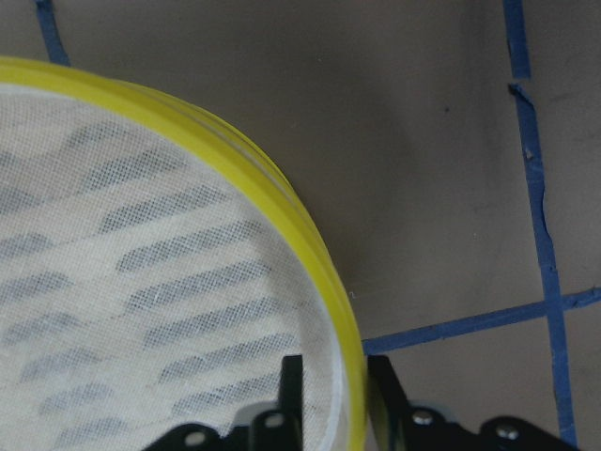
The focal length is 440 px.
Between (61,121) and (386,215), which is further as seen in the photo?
(386,215)

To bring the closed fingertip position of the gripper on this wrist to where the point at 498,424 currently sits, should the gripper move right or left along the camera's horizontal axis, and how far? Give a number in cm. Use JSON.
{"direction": "right", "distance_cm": 3.6}

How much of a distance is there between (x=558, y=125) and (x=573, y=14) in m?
0.059

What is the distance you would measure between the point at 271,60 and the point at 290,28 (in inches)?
0.75

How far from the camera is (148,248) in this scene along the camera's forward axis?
0.591 feet

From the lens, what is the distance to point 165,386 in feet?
0.628

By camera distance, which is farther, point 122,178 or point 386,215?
point 386,215

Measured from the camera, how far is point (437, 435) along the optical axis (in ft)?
0.348

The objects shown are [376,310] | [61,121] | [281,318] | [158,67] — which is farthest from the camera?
[376,310]

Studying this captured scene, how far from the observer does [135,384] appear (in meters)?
0.191

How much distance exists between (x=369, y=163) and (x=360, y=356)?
127mm

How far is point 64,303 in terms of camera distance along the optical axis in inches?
7.34

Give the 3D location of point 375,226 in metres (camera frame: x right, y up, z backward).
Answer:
(0.042, -0.001, -0.251)

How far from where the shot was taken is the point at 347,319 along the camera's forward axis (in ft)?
0.478

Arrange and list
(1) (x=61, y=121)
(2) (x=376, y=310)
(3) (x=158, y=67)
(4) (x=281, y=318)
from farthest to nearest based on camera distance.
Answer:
1. (2) (x=376, y=310)
2. (3) (x=158, y=67)
3. (4) (x=281, y=318)
4. (1) (x=61, y=121)

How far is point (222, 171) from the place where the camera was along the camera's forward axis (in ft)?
0.442

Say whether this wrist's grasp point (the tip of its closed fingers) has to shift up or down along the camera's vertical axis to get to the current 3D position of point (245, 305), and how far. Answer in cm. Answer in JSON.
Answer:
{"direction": "up", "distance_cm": 2.4}

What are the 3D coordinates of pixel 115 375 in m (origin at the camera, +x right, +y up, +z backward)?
(-0.082, -0.066, -0.191)

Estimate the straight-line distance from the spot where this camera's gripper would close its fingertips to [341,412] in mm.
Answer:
15

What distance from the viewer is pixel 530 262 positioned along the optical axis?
0.256m

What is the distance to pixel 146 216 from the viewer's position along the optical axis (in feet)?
0.575

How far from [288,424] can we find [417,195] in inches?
6.58

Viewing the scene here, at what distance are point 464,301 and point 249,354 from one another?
140mm

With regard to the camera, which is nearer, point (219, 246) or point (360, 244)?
point (219, 246)

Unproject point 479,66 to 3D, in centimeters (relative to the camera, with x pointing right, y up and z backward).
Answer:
(9.6, 8.6, -23.7)

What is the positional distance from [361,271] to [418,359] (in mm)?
66

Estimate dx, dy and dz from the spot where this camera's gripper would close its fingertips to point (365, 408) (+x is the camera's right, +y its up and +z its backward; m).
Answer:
(0.010, -0.005, 0.010)
